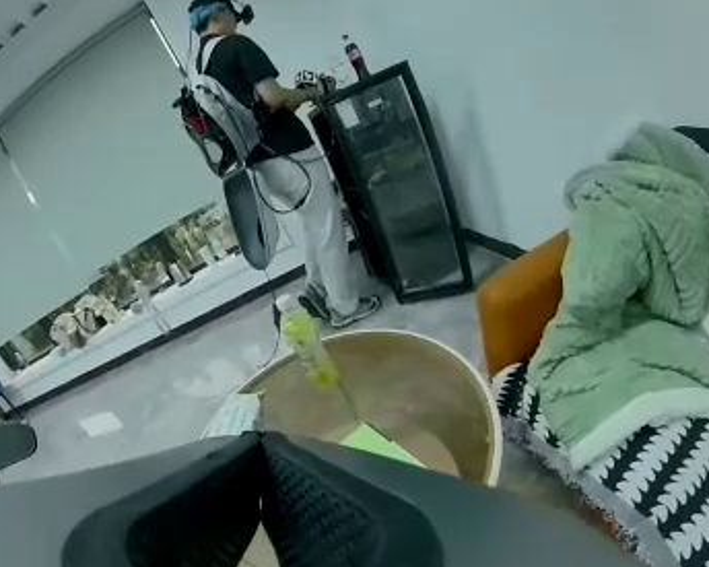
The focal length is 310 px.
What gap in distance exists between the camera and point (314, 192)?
51.70 inches

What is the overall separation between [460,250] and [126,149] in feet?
7.953

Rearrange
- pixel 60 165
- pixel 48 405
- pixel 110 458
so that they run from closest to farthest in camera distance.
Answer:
pixel 110 458
pixel 60 165
pixel 48 405

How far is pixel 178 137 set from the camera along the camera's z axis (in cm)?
199.3

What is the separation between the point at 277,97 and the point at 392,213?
0.703 m

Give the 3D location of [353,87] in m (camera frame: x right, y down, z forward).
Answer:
(0.031, -0.786, 1.162)

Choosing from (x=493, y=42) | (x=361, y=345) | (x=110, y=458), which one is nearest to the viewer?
(x=361, y=345)

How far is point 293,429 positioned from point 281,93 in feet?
3.810

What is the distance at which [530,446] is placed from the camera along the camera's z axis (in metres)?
0.560

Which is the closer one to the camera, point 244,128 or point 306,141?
point 244,128

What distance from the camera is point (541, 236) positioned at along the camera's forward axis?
1.319 m

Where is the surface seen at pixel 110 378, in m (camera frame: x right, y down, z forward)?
(-2.061, 0.859, 2.081)

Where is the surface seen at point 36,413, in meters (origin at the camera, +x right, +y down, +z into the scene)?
(-3.051, 1.365, 1.909)

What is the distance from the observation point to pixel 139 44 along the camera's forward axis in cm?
165.6

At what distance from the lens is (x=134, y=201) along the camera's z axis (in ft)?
6.626

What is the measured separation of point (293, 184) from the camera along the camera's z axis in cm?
126.5

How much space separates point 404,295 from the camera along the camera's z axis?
5.302ft

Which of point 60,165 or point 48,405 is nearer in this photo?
point 60,165

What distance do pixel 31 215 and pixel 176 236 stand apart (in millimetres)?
1367

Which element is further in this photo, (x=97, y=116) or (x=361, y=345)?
(x=97, y=116)

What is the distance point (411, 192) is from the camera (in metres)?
1.385

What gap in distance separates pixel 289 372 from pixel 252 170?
887mm

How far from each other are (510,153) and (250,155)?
3.512 ft
